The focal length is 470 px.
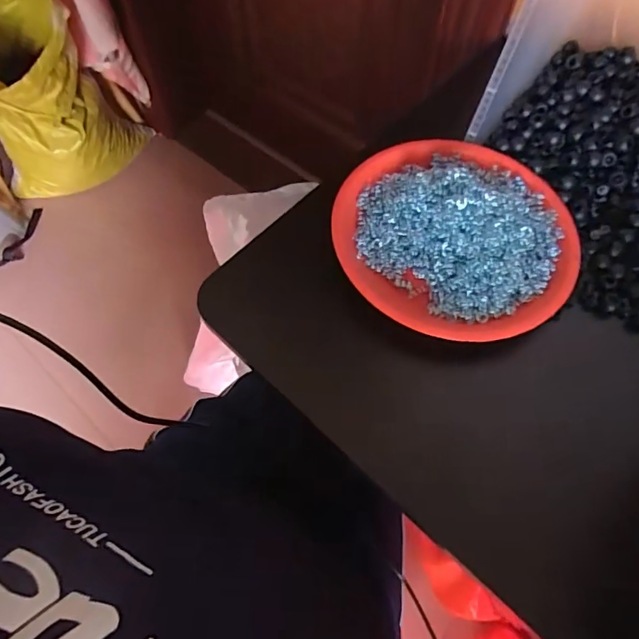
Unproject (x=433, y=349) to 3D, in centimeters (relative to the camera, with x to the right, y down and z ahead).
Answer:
(8.9, 2.1, 37.9)

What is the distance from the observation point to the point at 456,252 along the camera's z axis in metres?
0.38

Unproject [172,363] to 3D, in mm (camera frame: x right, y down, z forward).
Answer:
(-432, 121, 1405)

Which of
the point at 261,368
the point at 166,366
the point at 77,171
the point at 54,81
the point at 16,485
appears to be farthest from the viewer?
the point at 166,366

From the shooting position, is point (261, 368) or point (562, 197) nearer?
point (261, 368)

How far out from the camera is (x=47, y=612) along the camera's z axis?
16.4 cm

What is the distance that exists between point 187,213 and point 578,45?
1216 mm

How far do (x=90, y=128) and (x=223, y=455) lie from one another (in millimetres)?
1103

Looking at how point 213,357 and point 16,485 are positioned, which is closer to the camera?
point 16,485

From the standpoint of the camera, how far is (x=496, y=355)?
387 mm

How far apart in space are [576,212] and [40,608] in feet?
1.43

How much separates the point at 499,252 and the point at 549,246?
4.5cm

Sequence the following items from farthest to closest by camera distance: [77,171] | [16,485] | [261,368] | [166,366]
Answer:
[166,366] → [77,171] → [261,368] → [16,485]

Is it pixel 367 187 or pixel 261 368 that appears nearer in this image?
pixel 261 368

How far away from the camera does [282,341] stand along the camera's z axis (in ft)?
1.22

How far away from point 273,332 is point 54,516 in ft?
0.65

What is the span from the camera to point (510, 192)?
0.40 m

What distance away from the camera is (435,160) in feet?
1.40

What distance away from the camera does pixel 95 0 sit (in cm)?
95.0

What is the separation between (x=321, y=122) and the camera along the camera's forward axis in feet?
4.61

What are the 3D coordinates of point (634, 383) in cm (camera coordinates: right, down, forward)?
(24.1, 4.7, 37.6)

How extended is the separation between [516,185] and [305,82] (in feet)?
3.59

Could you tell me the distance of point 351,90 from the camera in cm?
128.2
